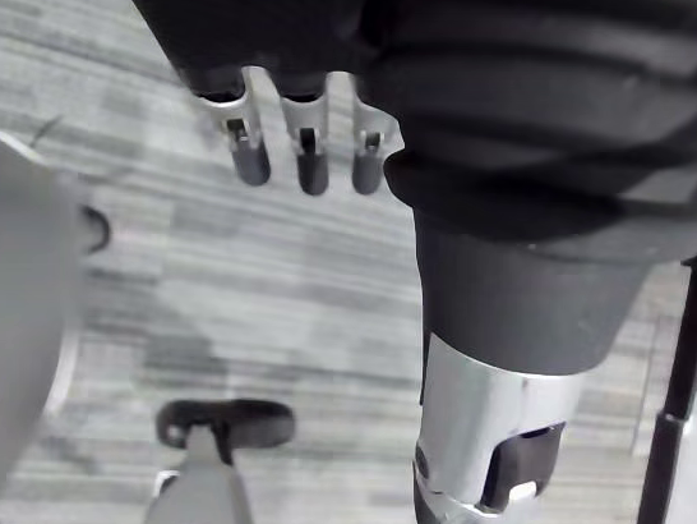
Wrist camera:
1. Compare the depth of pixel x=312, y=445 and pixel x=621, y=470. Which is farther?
Farther: pixel x=621, y=470
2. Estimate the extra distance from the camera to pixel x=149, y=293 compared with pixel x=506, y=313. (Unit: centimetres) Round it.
My estimate is 47 cm.
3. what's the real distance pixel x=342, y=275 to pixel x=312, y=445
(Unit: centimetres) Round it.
About 28 cm.
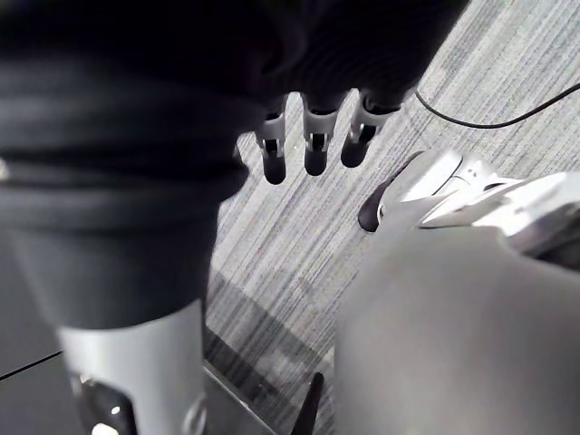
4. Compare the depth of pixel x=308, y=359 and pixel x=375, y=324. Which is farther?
Farther: pixel x=308, y=359
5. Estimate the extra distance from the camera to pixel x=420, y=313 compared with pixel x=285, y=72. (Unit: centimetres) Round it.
My estimate is 7 cm.
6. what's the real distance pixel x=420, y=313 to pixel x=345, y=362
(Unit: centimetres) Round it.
About 5 cm.
